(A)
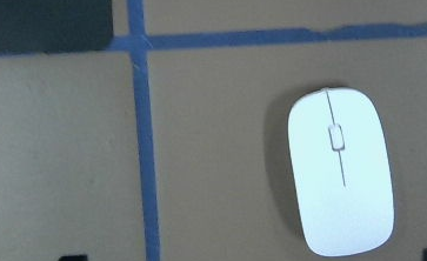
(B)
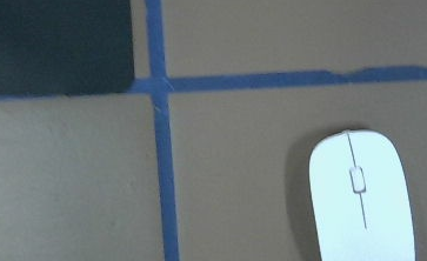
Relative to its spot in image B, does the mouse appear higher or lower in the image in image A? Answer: higher
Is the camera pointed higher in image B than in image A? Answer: yes
